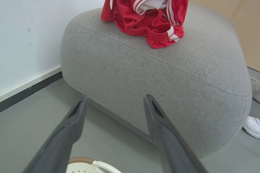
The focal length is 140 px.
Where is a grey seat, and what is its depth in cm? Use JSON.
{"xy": [160, 71], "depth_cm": 32.3}
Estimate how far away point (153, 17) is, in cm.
33.6
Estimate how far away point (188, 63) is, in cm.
31.5
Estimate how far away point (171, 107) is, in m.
0.33
